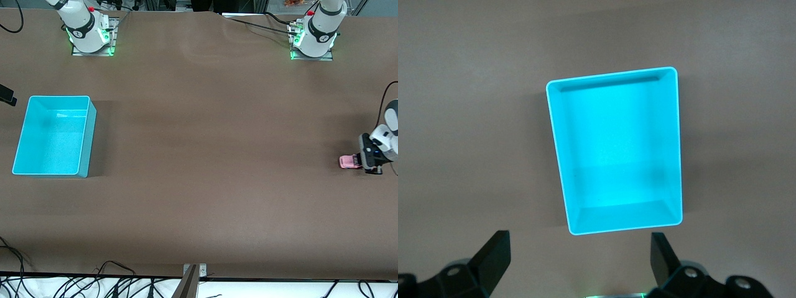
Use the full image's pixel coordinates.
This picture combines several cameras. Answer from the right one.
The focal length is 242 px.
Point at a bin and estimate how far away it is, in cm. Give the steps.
Position in the image: (613, 75)
Edges: (557, 158), (680, 145)
Size in the image = sqrt((680 - 557)^2 + (158 - 145)^2) = 124 px
Physical size: about 23.7 cm
Depth = focal length * physical size / size in the image = 242 * 23.7 / 124 = 46.3 cm
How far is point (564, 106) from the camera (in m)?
0.536
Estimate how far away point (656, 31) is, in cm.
50.4
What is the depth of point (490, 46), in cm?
51.4
